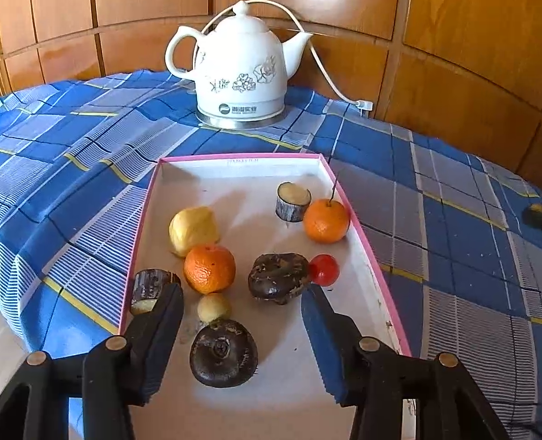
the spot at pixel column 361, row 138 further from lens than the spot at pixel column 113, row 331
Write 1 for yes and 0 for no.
1
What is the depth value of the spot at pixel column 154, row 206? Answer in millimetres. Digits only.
256
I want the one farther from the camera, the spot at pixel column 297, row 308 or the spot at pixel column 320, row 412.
spot at pixel column 297, row 308
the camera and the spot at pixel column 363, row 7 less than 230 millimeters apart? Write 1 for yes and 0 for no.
0
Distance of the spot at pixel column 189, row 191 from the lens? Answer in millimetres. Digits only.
292
